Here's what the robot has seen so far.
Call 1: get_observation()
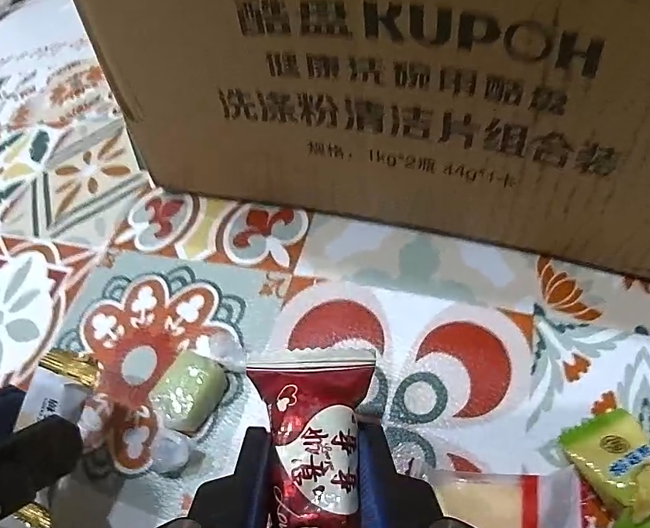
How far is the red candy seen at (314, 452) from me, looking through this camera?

10.8 cm

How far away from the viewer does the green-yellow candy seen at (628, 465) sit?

11.2 cm

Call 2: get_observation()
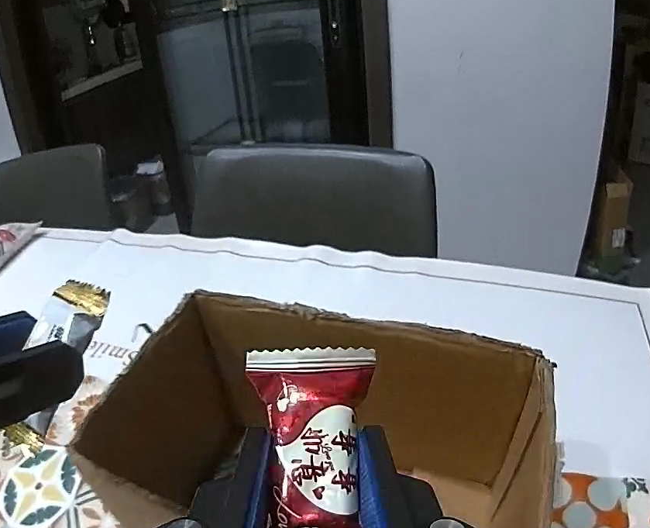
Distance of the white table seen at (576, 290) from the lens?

53.4 cm

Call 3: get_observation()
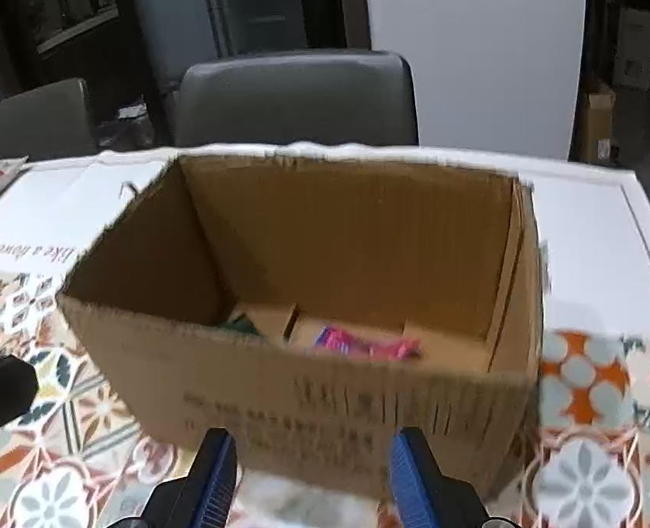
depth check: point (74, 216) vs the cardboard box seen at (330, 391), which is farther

Point (74, 216)

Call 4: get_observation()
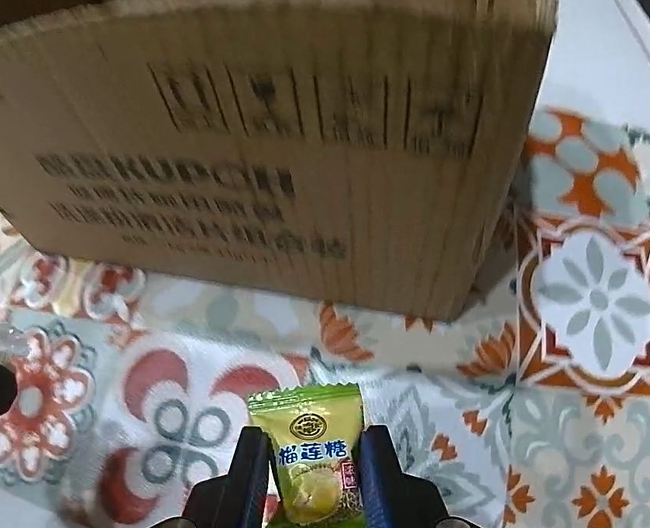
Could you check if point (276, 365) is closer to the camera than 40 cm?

Yes

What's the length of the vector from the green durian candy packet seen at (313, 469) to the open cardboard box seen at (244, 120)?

9.1 cm

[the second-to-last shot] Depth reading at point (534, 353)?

16.5 cm

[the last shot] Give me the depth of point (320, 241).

16.9 cm

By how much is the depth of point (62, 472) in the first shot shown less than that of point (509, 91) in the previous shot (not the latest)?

112.2 cm

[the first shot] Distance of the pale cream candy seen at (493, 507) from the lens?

11.4 cm

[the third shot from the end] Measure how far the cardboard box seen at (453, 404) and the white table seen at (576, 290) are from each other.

34.3 cm

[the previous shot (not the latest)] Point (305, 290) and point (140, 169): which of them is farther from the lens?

Point (140, 169)

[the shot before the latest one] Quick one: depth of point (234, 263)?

37.4 cm

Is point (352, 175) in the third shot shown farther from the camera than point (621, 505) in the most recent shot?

Yes

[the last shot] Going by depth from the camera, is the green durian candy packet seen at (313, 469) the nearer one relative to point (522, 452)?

Yes

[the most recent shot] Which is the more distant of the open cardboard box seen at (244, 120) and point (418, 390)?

Point (418, 390)

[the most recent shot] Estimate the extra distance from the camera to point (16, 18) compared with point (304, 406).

6.2 cm

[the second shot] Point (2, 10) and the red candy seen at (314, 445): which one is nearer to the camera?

The red candy seen at (314, 445)

